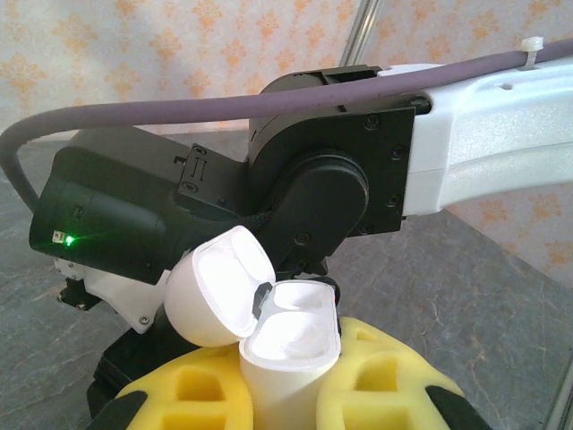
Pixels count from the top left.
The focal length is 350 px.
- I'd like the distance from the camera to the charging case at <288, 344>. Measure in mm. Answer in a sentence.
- The charging case at <288, 344> has a depth from the camera of 73mm.
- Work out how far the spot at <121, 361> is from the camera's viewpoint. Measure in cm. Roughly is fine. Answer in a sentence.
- The spot at <121, 361> has a depth from the camera of 21cm.
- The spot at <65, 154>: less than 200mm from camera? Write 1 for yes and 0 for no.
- 1
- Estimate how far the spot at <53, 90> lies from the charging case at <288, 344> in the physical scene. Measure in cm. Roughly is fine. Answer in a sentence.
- Between the charging case at <288, 344> and the spot at <53, 90>, the distance is 62cm.
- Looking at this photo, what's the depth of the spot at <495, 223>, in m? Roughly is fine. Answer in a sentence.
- In camera coordinates, the spot at <495, 223> has a depth of 0.75m.
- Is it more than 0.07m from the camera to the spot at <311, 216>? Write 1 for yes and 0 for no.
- 1
